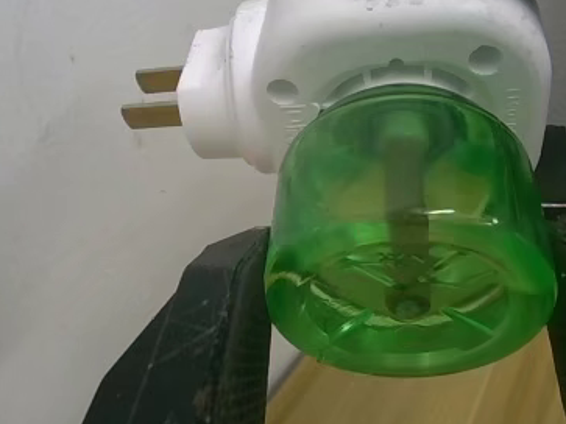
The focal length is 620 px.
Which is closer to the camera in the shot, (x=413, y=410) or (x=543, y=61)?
(x=543, y=61)

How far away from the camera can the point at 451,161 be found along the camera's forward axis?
0.08m

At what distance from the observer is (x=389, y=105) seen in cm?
8.4

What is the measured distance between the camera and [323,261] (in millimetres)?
77

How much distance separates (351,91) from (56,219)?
4.50 inches

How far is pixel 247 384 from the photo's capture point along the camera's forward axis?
75 millimetres

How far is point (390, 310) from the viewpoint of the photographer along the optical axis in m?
0.08

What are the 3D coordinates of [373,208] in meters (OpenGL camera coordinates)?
(0.011, 0.001, -0.076)

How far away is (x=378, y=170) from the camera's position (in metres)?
0.08

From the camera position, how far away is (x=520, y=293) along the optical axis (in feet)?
0.25

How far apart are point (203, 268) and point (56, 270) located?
111 mm

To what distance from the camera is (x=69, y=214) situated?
180mm

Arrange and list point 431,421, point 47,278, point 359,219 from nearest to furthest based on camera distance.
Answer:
point 359,219 → point 47,278 → point 431,421

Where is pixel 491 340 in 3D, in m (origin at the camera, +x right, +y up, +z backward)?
(0.029, -0.018, -0.082)

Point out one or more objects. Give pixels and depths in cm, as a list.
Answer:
- bottle (399, 243): 7.5 cm

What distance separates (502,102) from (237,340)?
0.170 ft

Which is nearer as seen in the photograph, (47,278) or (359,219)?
(359,219)
